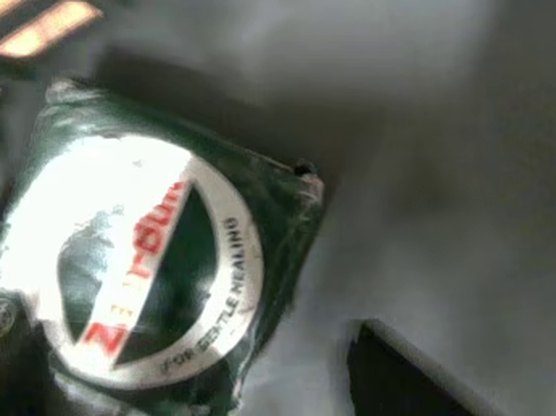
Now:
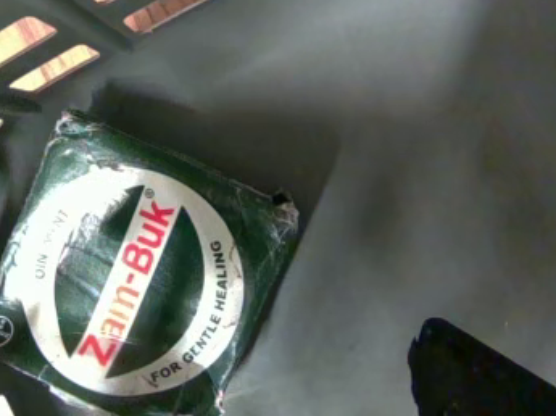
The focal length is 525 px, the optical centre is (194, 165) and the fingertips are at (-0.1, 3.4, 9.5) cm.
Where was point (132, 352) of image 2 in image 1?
[142, 339]
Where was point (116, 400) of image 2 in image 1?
[126, 389]
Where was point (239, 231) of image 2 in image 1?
[257, 206]
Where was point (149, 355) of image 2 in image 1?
[160, 342]
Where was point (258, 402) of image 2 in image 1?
[281, 390]
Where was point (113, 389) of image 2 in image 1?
[123, 377]
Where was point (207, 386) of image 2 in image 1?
[224, 375]
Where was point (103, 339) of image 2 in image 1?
[111, 325]
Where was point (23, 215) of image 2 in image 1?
[15, 194]
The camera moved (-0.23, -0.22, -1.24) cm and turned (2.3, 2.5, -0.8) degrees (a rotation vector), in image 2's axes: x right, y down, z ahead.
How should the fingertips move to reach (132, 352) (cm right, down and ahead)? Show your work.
Same point in image 1: (142, 339)
Lens distortion: small
Without the rotation = (142, 339) rotated by (-2.3, -2.5, 0.8) degrees = (115, 363)
Shift in x = 115 - 132 = -17 px
Pixels from centre = 115 - 194 = -79 px
Depth = (focal length × move right - pixels from centre × move ahead) / shift = (525 × (-0.23) - (-79) × (-1.24)) / (-17) = (-120.75 - 97.96) / (-17) = -218.71 / (-17) = 12.9 cm
Right of the camera = (x - centre x) × depth / focal length = (132 - 194) × 12.9 / 525 = -1.5 cm
Down from the camera = (y - centre y) × depth / focal length = (352 - 165) × 12.9 / 525 = 4.6 cm
From the fingertips = (right, down, depth) - fingertips = (-1.5, 4.6, 12.9) - (-0.1, 3.4, 9.5) = (-1.4, 1.2, 3.4) cm
If I closed now, would that point be between the fingertips? no
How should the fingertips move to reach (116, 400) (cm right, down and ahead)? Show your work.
Same point in image 1: (126, 389)
Lens distortion: small
Without the rotation = (126, 389) rotated by (-2.3, -2.5, 0.8) degrees = (98, 415)
Shift in x = 98 - 116 = -18 px
Pixels from centre = 98 - 194 = -96 px
Depth = (focal length × move right - pixels from centre × move ahead) / shift = (525 × (-0.23) - (-96) × (-1.24)) / (-18) = (-120.75 - 119.04) / (-18) = -239.79 / (-18) = 13.3 cm
Right of the camera = (x - centre x) × depth / focal length = (116 - 194) × 13.3 / 525 = -2.0 cm
Down from the camera = (y - centre y) × depth / focal length = (400 - 165) × 13.3 / 525 = 6.0 cm
From the fingertips = (right, down, depth) - fingertips = (-2.0, 6.0, 13.3) - (-0.1, 3.4, 9.5) = (-1.9, 2.6, 3.8) cm
If I closed now, would that point be between the fingertips? no
